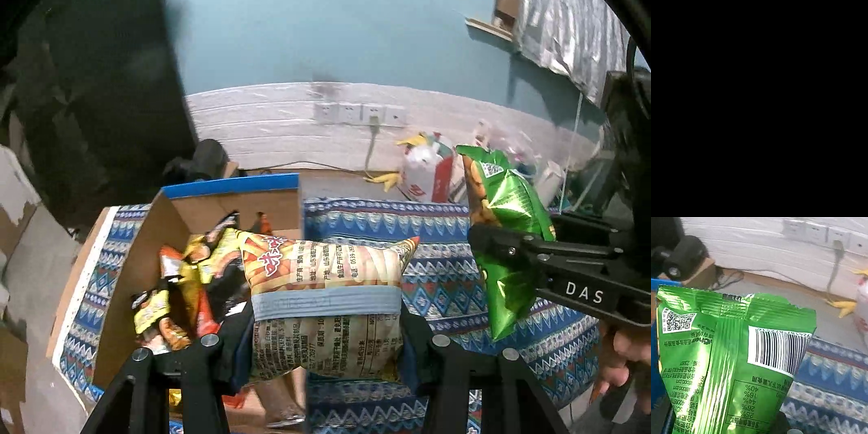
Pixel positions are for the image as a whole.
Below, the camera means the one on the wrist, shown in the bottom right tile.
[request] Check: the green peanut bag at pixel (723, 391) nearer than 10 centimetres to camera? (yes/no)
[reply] Yes
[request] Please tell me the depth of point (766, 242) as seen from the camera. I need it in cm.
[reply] Estimated at 88.9 centimetres.
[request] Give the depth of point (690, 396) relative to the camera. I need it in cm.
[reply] Estimated at 7.7 centimetres.
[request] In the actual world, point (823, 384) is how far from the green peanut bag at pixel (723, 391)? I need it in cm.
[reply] Around 28.0 centimetres, point to point.
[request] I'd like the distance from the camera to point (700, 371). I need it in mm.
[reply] That's 79 millimetres.
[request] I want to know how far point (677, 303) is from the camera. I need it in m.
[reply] Close to 0.095 metres.
